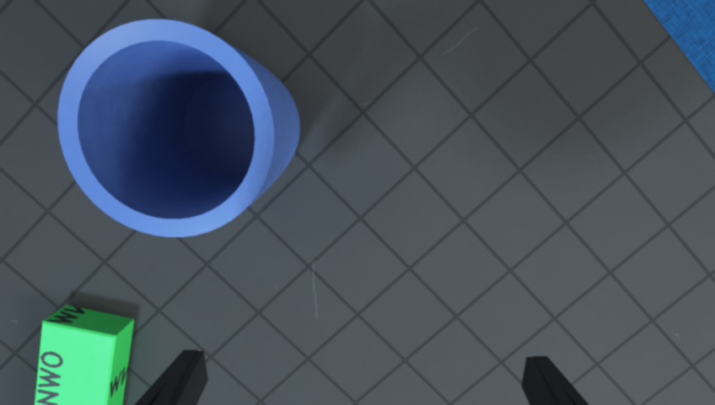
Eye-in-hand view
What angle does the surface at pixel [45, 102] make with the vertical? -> 90°
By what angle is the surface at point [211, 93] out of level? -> 0°
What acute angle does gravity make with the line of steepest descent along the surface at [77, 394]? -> 90°
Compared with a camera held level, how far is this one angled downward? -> 79°
